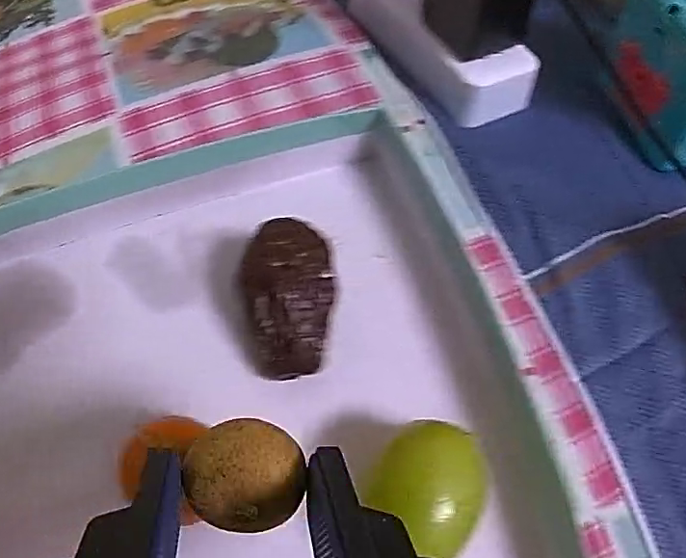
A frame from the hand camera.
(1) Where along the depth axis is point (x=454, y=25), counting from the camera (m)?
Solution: ~0.260 m
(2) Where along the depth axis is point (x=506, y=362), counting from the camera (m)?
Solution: ~0.195 m
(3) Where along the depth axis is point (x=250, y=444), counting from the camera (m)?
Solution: ~0.114 m
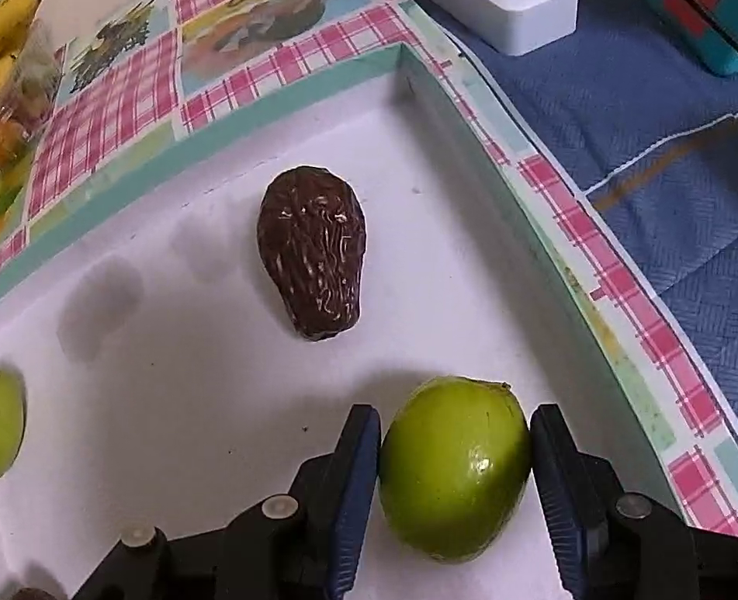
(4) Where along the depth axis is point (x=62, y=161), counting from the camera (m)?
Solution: ~0.248 m
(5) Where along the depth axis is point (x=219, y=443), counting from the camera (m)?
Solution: ~0.159 m
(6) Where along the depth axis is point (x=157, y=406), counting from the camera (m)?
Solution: ~0.171 m
